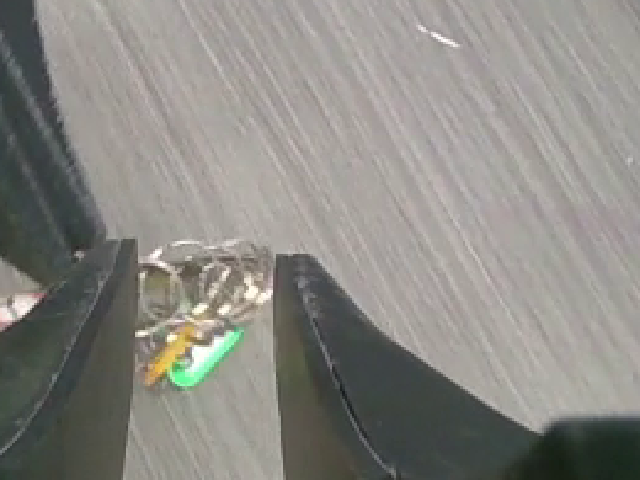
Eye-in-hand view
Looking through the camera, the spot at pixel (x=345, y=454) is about 7.5 cm away.
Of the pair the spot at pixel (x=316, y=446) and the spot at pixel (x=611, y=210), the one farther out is the spot at pixel (x=611, y=210).
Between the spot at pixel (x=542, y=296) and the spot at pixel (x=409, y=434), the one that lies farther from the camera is the spot at pixel (x=542, y=296).
